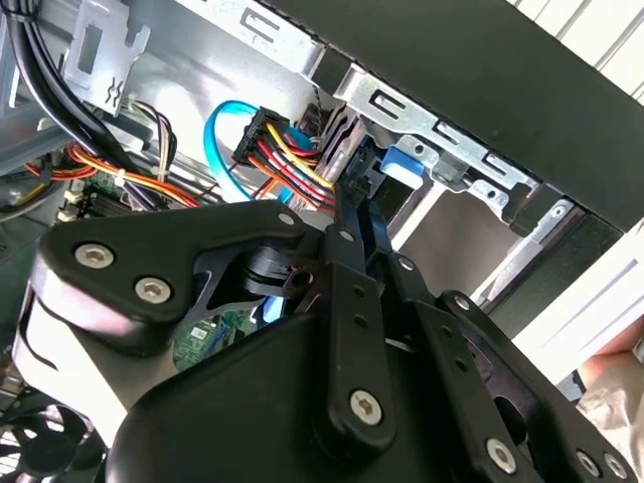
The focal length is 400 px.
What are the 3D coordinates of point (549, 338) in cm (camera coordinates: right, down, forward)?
(23.3, 10.1, 40.1)

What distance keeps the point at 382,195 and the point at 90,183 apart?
0.25 metres

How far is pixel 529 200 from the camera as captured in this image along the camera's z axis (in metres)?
0.15

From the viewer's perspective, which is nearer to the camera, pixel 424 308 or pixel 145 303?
pixel 145 303

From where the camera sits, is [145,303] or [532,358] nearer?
[145,303]

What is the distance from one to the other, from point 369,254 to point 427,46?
67mm

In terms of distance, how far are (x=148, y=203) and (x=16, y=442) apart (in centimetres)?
25.1

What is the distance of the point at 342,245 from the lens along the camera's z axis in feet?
0.39

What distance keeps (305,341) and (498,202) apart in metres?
0.11

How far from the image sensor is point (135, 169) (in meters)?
0.23

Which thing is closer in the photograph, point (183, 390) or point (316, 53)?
point (183, 390)

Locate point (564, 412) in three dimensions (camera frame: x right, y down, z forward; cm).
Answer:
(5.4, 3.8, 8.7)

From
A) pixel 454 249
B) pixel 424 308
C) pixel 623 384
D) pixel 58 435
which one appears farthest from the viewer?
pixel 623 384

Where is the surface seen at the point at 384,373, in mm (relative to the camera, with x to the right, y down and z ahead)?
(12, 24, 72)

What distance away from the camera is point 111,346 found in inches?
2.69

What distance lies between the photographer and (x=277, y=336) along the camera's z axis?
79 millimetres

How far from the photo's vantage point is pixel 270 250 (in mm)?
109

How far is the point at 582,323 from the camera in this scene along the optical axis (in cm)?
39.3

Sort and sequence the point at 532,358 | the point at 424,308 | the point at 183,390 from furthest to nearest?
the point at 532,358 > the point at 424,308 > the point at 183,390

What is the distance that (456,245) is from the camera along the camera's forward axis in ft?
0.76

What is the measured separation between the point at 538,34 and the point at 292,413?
0.410ft

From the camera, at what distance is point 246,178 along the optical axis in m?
0.32

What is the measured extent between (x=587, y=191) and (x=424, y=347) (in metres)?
0.10
